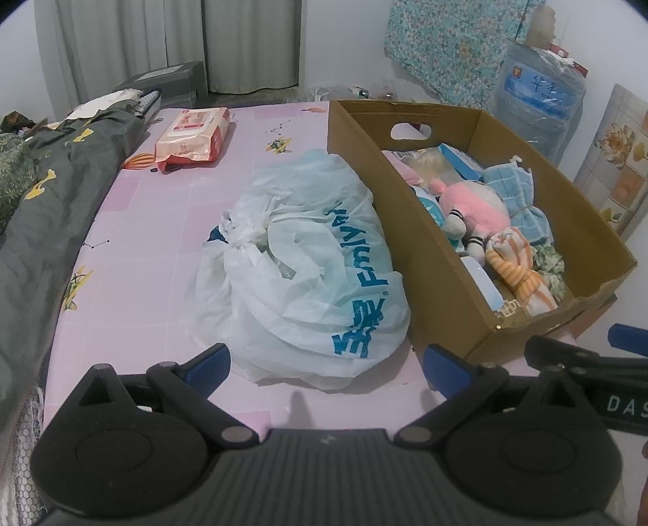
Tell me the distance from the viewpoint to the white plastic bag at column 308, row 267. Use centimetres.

about 20.8 centimeters

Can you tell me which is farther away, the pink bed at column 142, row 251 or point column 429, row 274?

the pink bed at column 142, row 251

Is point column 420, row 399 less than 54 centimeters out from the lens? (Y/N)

Y

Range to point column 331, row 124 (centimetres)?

about 38.9 centimeters

